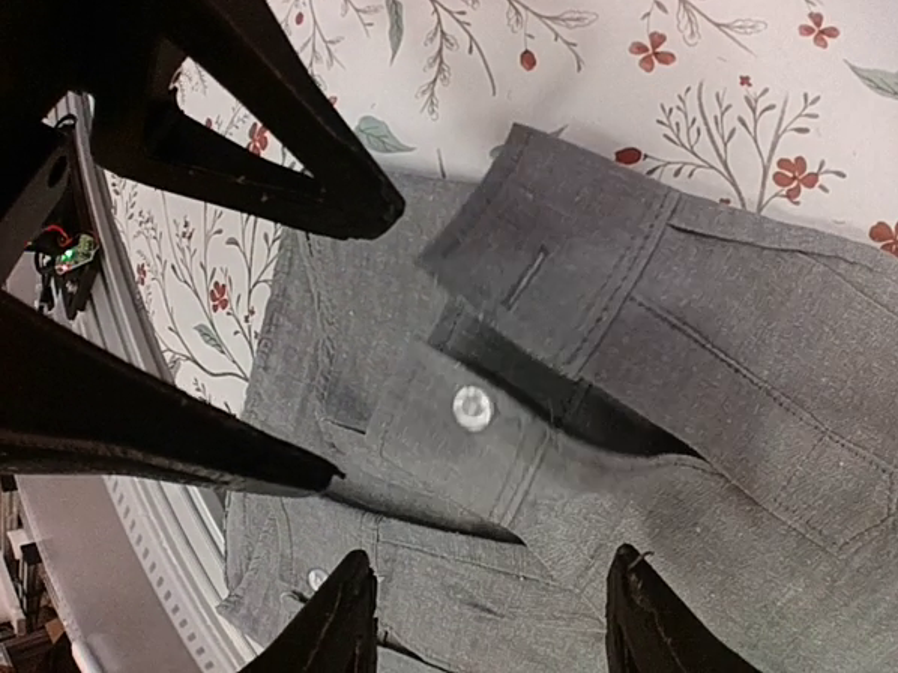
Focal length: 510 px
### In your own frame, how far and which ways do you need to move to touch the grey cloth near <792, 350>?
7.8 cm to the right, 2.8 cm up, 3.7 cm forward.

